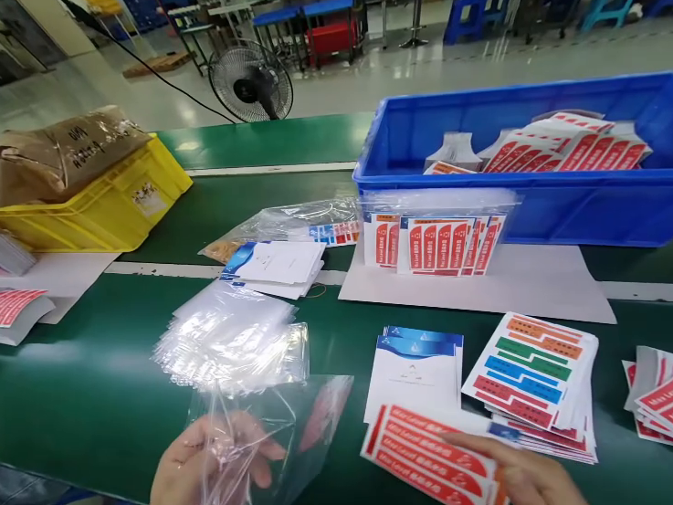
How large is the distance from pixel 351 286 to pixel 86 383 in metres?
0.512

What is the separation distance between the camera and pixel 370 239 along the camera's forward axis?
46.6 cm

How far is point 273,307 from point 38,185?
0.497 meters

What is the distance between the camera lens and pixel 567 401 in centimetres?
26.7

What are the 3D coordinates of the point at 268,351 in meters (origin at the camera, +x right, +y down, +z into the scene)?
(-0.100, 0.193, 0.396)

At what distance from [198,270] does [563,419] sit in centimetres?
61.3

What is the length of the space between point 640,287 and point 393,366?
0.384 metres

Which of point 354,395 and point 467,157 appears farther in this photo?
point 467,157

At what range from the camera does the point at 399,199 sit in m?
0.422

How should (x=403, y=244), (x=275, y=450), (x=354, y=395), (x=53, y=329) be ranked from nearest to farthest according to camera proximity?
(x=275, y=450)
(x=354, y=395)
(x=403, y=244)
(x=53, y=329)

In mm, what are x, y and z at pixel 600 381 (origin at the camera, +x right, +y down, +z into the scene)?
(311, 201, 319)

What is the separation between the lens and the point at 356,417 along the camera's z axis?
1.004ft

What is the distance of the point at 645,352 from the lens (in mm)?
320

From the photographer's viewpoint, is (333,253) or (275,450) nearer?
(275,450)

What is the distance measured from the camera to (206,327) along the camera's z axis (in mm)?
436

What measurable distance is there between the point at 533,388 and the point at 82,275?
85.1 centimetres

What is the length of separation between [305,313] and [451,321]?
22.0cm

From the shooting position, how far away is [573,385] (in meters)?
0.277

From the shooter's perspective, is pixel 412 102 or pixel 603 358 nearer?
pixel 603 358

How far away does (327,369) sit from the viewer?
1.185 ft

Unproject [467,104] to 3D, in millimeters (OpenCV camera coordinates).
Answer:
(242, -358, 595)

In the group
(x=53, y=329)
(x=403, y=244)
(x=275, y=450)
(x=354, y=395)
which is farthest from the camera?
(x=53, y=329)

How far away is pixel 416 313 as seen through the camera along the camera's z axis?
0.428 m
